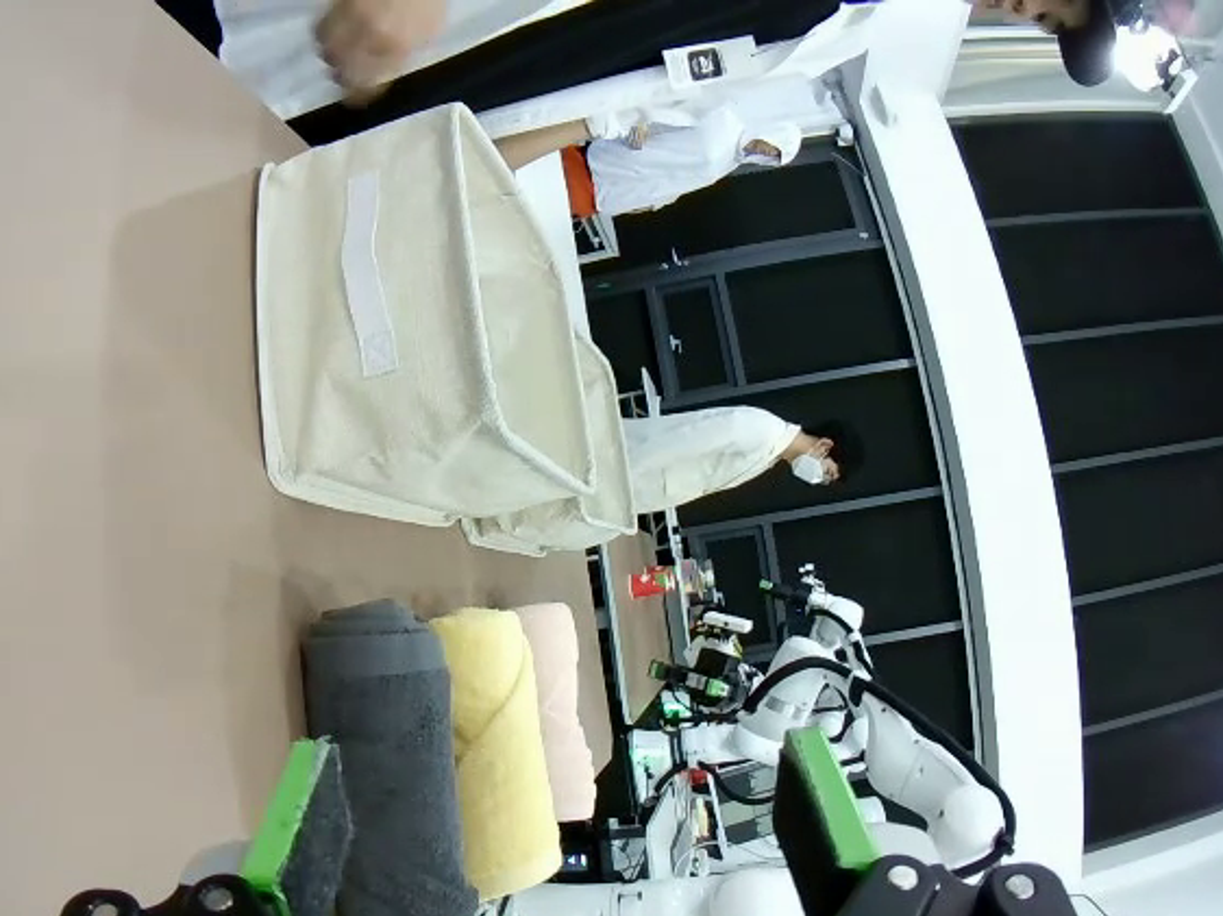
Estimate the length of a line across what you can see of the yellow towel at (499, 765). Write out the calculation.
Actual size ≈ 21.3 cm
Edges: (478, 610), (517, 888)
Size in pixels = √((517 - 478)² + (888 - 610)²) = 281 px
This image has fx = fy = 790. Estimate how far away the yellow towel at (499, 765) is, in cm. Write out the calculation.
Distance from the camera = focal length × actual size / size in pixels = 790 × 21.3 / 281 = 59.9 cm
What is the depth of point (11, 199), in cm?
24.6
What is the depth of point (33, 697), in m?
0.238
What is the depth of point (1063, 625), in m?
3.807
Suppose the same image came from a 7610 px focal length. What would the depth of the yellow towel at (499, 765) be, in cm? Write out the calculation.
Distance from the camera = focal length × actual size / size in pixels = 7610 × 21.3 / 281 = 576.8 cm
